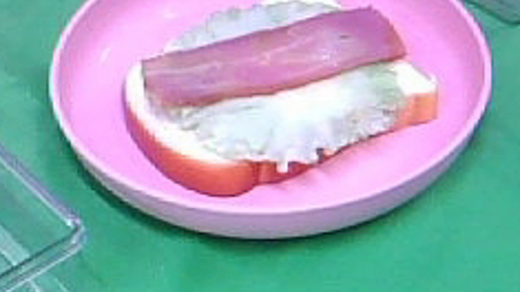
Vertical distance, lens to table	357 mm
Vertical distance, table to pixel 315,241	0 mm
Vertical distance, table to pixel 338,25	34 mm
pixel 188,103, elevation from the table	29 mm
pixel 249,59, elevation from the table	33 mm
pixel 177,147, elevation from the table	23 mm
